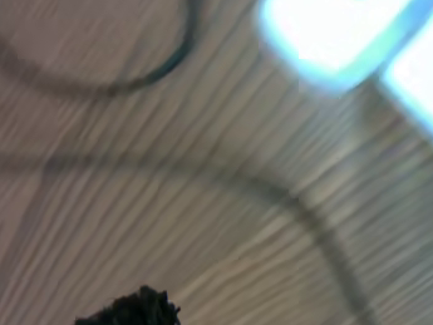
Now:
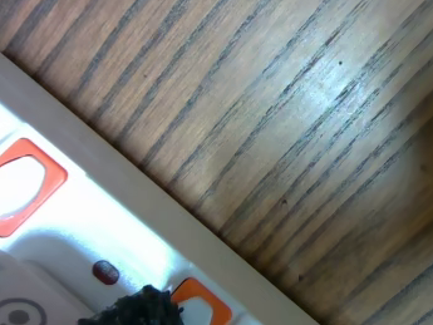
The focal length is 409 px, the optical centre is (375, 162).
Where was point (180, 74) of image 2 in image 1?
out of view
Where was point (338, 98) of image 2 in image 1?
out of view
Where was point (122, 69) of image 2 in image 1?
out of view
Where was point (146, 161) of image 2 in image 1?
out of view
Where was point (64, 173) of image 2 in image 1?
out of view
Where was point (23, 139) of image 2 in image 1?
out of view
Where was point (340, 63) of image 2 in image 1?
out of view
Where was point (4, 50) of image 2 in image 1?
out of view
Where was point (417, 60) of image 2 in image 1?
out of view
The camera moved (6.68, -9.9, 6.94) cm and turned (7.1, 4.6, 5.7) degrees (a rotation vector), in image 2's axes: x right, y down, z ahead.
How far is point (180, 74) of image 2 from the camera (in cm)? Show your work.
In image 1: out of view, so can't triangulate
Estimated depth ~ 11.6 cm
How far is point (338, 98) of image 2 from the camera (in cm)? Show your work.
In image 1: out of view, so can't triangulate
Estimated depth ~ 11.3 cm
